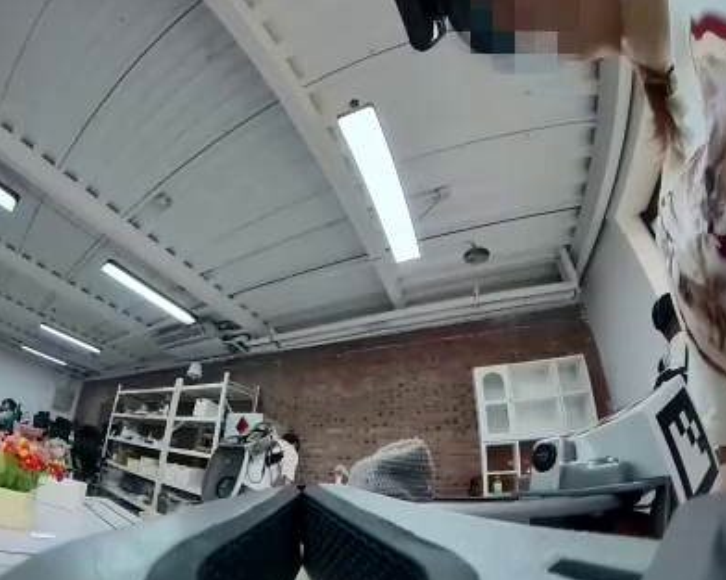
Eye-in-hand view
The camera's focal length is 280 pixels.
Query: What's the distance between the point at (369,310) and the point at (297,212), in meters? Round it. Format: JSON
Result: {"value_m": 1.7}
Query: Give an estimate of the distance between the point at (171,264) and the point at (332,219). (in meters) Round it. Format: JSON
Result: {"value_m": 1.8}
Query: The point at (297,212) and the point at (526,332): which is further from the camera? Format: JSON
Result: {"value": "point at (526,332)"}
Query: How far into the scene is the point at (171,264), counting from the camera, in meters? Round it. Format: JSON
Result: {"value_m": 2.5}
